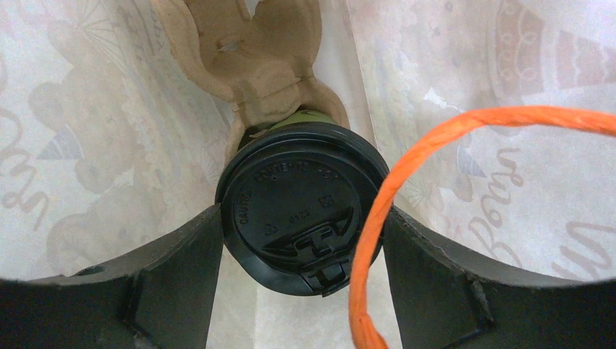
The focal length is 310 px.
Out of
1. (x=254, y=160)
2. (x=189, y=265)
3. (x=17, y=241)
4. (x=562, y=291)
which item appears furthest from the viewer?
(x=17, y=241)

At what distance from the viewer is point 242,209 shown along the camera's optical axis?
0.14 m

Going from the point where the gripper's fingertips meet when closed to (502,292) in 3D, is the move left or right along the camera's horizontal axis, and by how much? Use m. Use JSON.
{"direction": "right", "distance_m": 0.037}

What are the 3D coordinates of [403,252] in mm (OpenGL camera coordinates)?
(35, -27, -112)

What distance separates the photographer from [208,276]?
11.8 centimetres

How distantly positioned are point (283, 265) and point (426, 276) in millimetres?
76

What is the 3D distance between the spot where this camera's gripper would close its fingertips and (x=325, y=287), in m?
0.04

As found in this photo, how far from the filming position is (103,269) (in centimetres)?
7.6

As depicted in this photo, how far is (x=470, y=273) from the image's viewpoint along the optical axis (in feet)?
0.23

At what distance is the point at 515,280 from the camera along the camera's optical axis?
0.06 meters

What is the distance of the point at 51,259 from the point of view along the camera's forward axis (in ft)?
0.73

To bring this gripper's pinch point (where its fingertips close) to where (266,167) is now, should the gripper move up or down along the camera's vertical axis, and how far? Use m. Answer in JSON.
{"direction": "up", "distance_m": 0.020}

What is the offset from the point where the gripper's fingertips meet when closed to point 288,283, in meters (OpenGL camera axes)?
(-0.007, -0.035, 0.000)

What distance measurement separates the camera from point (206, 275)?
115 mm

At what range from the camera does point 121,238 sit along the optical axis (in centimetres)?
23.4

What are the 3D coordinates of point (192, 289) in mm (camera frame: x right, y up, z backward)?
(-37, -37, -101)

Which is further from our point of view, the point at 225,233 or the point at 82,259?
the point at 82,259

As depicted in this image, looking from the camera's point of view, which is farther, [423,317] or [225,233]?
[225,233]

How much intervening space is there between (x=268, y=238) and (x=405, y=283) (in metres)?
0.07

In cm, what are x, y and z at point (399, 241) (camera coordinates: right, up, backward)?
(3.4, -2.4, -11.6)

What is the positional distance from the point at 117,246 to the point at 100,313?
0.21 meters

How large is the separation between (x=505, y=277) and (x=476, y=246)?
0.24m

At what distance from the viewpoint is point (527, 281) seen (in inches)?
2.44

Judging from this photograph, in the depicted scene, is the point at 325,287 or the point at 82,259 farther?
the point at 82,259

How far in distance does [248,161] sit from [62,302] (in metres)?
0.09

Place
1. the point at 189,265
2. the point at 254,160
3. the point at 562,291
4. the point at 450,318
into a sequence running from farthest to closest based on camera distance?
the point at 254,160, the point at 189,265, the point at 450,318, the point at 562,291

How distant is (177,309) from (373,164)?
0.295 feet
